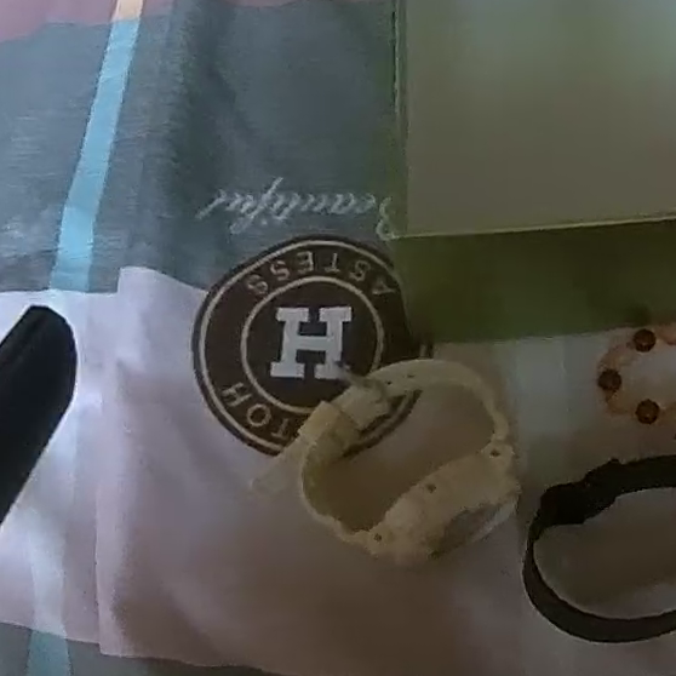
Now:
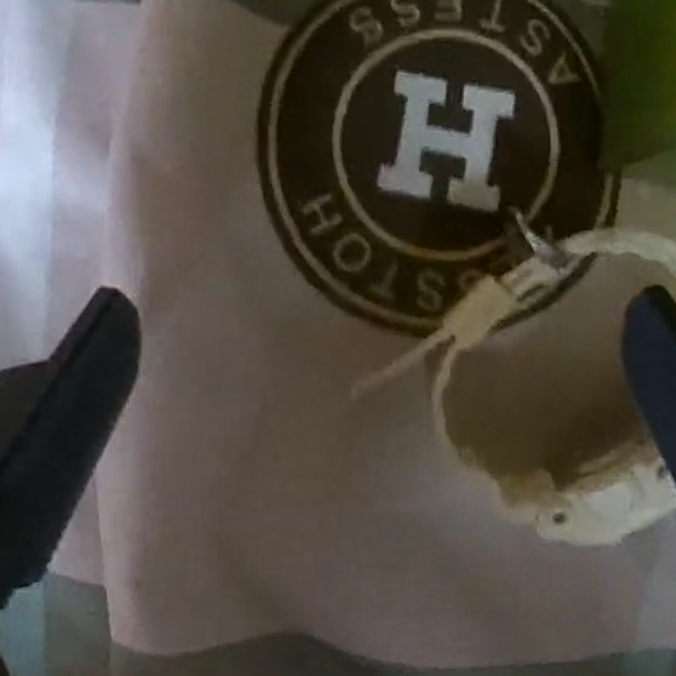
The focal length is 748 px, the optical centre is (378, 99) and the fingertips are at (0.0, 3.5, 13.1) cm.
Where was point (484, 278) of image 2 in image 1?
[321, 403]
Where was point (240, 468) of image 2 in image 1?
[191, 549]
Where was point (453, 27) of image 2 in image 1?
[309, 275]
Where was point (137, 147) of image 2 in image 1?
[119, 361]
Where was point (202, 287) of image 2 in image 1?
[161, 438]
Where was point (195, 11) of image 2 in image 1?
[150, 285]
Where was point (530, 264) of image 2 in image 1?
[350, 390]
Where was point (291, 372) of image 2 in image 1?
[220, 486]
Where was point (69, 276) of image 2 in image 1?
[88, 450]
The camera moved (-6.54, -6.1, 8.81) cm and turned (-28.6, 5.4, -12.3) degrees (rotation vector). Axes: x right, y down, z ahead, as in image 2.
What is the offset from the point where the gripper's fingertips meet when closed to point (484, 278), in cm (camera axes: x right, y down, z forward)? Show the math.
In image 1: (321, 403)
Lens distortion: too large to triangulate
Depth ~ 15.6 cm
Right of the camera = (x - centre x) * depth / focal length = (484 - 378) * 15.6 / 748 = 2.2 cm
Down from the camera = (y - centre y) * depth / focal length = (278 - 99) * 15.6 / 748 = 3.7 cm
From the fingertips = (right, down, depth) - fingertips = (2.2, 3.7, 15.6) - (0.0, 3.5, 13.1) = (2.2, 0.2, 2.5) cm
Would closing now pinch that exact spot? no
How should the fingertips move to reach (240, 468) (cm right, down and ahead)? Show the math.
In image 1: (191, 549)
Lens distortion: too large to triangulate
Depth ~ 13.7 cm
Right of the camera ~ -2.8 cm
Down from the camera ~ 7.5 cm
From the fingertips = (right, down, depth) - fingertips = (-2.8, 7.5, 13.7) - (0.0, 3.5, 13.1) = (-2.8, 4.0, 0.6) cm
Would closing now pinch that exact spot? no
